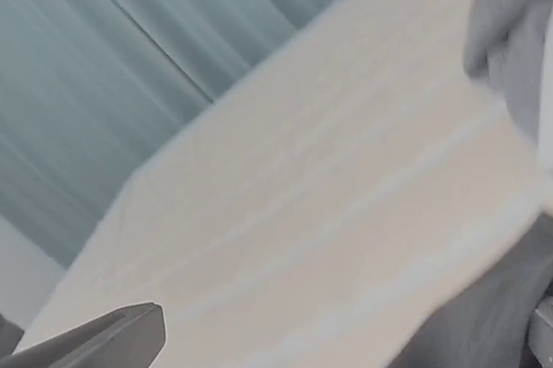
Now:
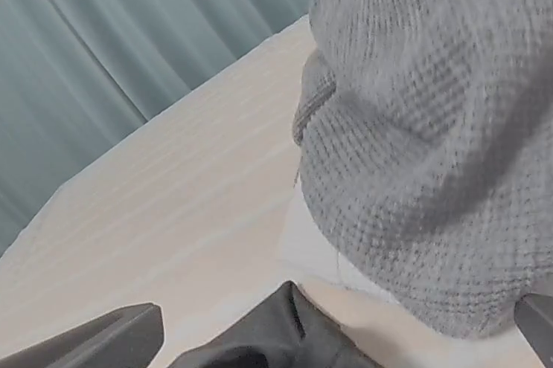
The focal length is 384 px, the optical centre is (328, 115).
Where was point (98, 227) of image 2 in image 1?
[210, 202]
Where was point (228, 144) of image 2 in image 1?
[356, 94]
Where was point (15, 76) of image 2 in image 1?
[72, 73]
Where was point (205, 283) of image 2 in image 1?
[418, 223]
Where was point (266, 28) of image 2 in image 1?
out of view
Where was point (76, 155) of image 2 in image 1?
[142, 145]
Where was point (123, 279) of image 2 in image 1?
[282, 243]
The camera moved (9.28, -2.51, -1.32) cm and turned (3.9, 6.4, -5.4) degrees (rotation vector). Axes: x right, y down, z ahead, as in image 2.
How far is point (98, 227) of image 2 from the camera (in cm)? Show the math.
Same point in image 1: (210, 202)
Lens distortion: too large to triangulate
Depth by eye ~ 44.6 cm
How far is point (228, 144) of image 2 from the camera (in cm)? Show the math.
Same point in image 1: (356, 94)
Lens distortion: small
Corrected for the turn = (356, 94) rotated by (-3.9, -6.4, 5.4) degrees = (314, 121)
Disparity in x = 314 - 228 = 86 px
Pixels from centre = 314 - 328 = -14 px
Depth = (focal length * move right - pixels from centre * move ahead) / disparity = (384 * 9.28 - (-14) * (-1.32)) / 86 = (3563.52 - 18.48) / 86 = 3545.04 / 86 = 41.2 cm
